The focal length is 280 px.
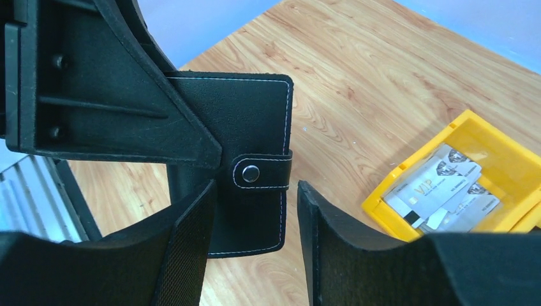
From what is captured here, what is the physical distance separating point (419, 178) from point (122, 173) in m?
0.467

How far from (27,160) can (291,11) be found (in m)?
0.603

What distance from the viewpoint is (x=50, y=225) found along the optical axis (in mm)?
441

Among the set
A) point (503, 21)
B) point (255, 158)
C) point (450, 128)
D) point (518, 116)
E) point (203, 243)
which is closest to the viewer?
point (203, 243)

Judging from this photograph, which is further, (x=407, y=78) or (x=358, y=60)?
(x=358, y=60)

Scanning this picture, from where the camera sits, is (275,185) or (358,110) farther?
(358,110)

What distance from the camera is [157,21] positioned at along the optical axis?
0.500m

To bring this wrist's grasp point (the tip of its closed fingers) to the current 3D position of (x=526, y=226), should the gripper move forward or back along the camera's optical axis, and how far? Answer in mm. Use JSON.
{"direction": "forward", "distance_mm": 130}

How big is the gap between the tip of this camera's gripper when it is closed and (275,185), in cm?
1.1

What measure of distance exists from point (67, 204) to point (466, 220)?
24.07 inches

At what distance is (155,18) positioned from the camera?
0.495 meters

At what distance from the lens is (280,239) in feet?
0.540

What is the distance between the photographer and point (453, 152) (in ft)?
1.292

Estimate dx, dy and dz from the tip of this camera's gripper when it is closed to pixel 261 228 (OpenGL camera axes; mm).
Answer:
(2, -25, -10)

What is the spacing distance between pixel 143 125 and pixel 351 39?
508mm

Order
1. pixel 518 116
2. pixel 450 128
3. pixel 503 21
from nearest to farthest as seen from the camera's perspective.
1. pixel 450 128
2. pixel 518 116
3. pixel 503 21

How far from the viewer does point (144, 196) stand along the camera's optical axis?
0.442 metres

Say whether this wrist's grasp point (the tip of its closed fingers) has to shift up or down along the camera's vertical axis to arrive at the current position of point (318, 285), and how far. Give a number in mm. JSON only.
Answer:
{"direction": "down", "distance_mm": 22}

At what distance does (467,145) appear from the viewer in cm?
37.5

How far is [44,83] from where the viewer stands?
0.107m

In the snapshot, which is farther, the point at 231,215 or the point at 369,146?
the point at 369,146

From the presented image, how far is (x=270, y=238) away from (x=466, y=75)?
0.489 metres

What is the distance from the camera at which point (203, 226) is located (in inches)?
4.46

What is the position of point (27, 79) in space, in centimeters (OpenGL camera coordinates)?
(-9.1, 2.7, -10.3)

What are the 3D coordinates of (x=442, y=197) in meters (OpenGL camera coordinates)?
(0.232, -0.062, -0.361)

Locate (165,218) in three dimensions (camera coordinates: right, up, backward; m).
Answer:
(-0.034, -0.022, -0.090)

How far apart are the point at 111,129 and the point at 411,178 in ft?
1.236
